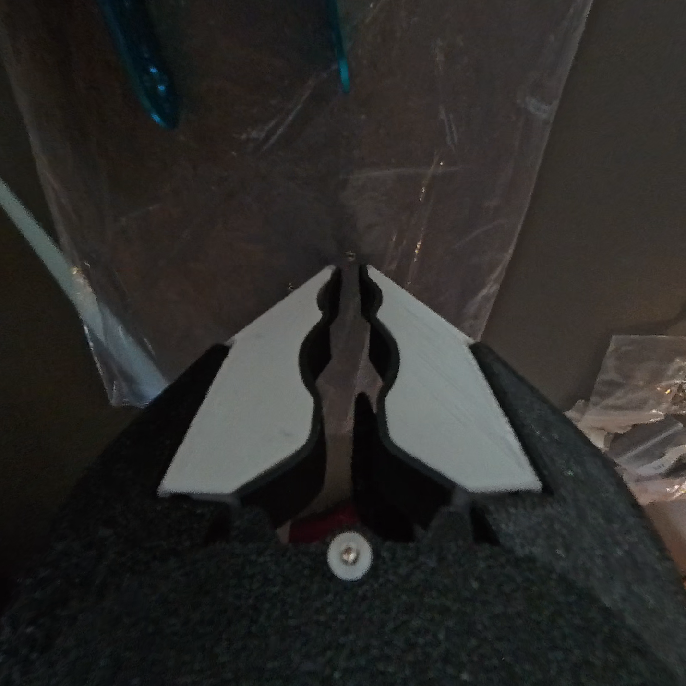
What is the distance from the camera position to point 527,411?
0.078m

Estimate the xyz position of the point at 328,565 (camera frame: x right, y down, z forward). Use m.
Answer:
(-0.002, 0.029, 0.054)

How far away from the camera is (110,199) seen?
138 mm

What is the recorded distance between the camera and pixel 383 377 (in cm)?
11.0

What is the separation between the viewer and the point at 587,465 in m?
0.068

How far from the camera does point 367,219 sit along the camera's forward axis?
0.477ft

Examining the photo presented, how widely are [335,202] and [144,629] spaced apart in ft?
0.420

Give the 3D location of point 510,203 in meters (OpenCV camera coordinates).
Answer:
(0.065, -0.055, 0.143)

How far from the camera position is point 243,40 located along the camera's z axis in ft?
0.365

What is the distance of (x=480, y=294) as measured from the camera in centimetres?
16.7

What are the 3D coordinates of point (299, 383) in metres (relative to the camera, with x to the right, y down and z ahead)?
(-0.009, 0.008, 0.085)

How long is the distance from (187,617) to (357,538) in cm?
2.2

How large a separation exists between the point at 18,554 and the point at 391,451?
1.005 feet

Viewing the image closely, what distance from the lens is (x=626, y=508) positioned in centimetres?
6.2

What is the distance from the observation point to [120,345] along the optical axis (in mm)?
175

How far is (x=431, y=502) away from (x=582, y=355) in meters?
0.158
